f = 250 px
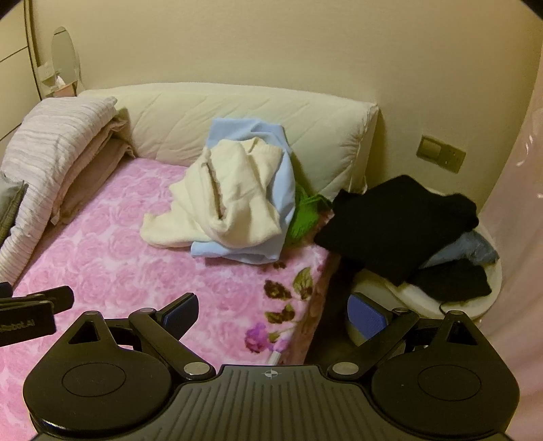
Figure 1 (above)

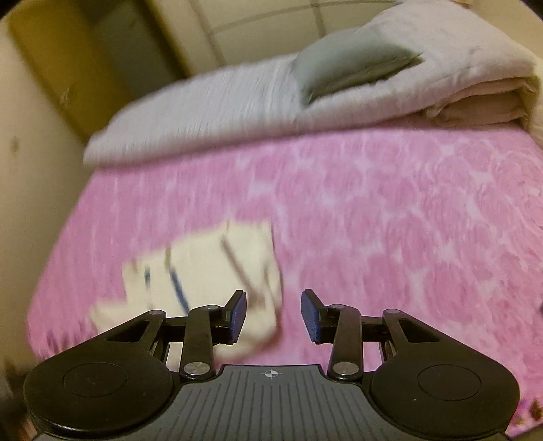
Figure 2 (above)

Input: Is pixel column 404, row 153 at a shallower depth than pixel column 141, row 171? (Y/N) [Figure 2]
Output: Y
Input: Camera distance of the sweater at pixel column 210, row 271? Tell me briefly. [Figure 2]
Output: Looks like 60.1 cm.
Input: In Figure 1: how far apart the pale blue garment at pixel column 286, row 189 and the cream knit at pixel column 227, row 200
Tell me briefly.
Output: Looks like 15.2 cm.
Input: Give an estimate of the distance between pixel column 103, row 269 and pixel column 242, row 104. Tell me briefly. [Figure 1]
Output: Looks like 64.6 cm.
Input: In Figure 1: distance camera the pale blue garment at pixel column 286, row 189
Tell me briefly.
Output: Estimated at 57.2 cm.
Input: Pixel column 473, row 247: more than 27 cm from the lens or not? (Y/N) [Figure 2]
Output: Y
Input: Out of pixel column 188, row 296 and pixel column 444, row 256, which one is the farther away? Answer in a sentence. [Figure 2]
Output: That would be pixel column 188, row 296.
